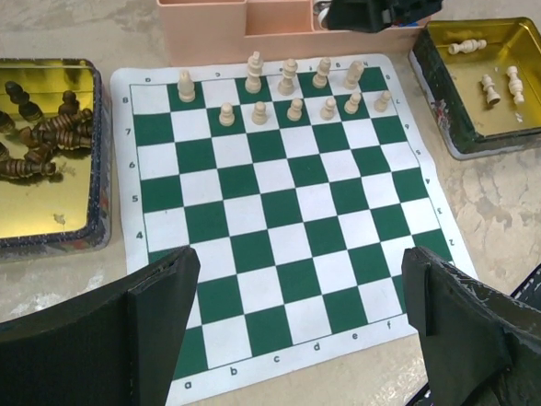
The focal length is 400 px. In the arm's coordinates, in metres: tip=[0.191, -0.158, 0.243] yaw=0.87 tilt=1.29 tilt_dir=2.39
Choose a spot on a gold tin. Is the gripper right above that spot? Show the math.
Gold tin: at (13, 208)
Spot straight below the gripper: (263, 329)
Offset right in the image ≈ -0.228 m
Offset up in the image ≈ 0.093 m
Image right, in the arm's axes = (cos(yaw), sin(yaw)) = (cos(0.87), sin(0.87)) = (0.645, 0.764)
Image up, in the arm's axes = (-sin(yaw), cos(yaw)) = (-0.764, 0.645)
Move = offset right × image right + offset up × image up = -0.228 × (0.645, 0.764) + 0.093 × (-0.764, 0.645) = (-0.218, -0.114) m
Target = tip + move = (0.191, -0.158) + (-0.218, -0.114) = (-0.027, -0.272) m
Length of the move = √((-0.218)² + (-0.114)²) = 0.246 m
Lined up (within 0.02 m)? 0.246 ≥ 0.02, so no
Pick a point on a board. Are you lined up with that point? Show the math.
Board: at (272, 205)
Spot straight below the gripper: (263, 329)
Offset right in the image ≈ 0.001 m
Offset up in the image ≈ 0.118 m
Image right, in the arm's axes = (cos(yaw), sin(yaw)) = (cos(0.87), sin(0.87)) = (0.645, 0.764)
Image up, in the arm's axes = (-sin(yaw), cos(yaw)) = (-0.764, 0.645)
Move = offset right × image right + offset up × image up = 0.001 × (0.645, 0.764) + 0.118 × (-0.764, 0.645) = (-0.090, 0.077) m
Target = tip + move = (0.191, -0.158) + (-0.090, 0.077) = (0.101, -0.081) m
Length of the move = √((-0.090)² + 0.077²) = 0.118 m
Lined up (within 0.02 m)? 0.118 ≥ 0.02, so no
